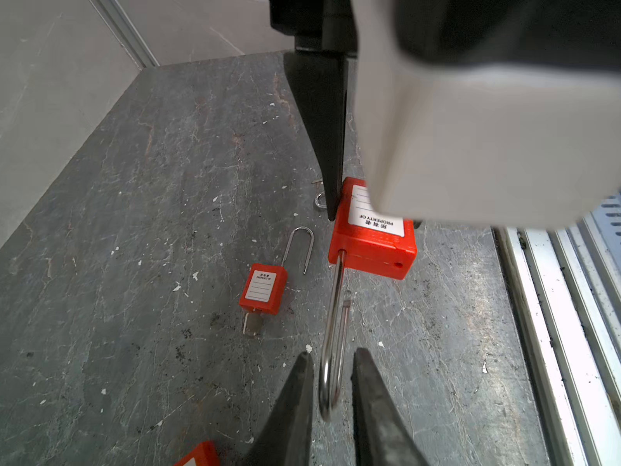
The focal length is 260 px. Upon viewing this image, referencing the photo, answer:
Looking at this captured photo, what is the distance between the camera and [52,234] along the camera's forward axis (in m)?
0.44

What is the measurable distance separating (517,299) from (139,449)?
0.38 metres

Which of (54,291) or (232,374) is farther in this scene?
(54,291)

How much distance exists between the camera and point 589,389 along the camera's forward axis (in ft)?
0.66

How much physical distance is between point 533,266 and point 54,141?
0.78 metres

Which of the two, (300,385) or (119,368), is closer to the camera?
(300,385)

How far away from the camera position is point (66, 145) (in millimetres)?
542

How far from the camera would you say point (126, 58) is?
0.65 meters

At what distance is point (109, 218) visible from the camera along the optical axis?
42.7 cm

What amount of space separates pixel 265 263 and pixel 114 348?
18.6cm

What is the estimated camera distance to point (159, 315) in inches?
12.82

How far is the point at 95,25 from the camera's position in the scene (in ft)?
1.93

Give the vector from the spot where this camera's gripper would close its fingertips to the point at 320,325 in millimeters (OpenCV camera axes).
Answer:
(4, 43, 180)

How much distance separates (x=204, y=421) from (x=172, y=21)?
76.2 cm

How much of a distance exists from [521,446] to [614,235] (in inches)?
8.60

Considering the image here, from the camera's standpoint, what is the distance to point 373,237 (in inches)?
4.59

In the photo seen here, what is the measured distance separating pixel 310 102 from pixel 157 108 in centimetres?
59.6

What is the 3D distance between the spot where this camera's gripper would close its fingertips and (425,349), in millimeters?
186

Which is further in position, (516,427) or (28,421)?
(28,421)

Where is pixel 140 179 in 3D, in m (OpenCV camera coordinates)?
(-0.280, -0.085, 0.458)

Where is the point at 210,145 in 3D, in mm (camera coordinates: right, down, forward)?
(-170, -143, 463)

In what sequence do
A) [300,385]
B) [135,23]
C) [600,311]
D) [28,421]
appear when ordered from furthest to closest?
[135,23], [28,421], [600,311], [300,385]

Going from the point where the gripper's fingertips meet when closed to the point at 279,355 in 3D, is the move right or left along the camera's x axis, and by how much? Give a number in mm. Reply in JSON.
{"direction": "left", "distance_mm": 38}

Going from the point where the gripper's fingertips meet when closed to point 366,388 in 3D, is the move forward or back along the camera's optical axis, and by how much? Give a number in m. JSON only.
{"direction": "back", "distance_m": 0.022}

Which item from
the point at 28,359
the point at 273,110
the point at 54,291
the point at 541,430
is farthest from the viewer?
the point at 273,110

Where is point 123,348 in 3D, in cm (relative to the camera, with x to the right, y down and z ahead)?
(-20.6, 12.0, 31.6)

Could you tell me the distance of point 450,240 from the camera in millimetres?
284
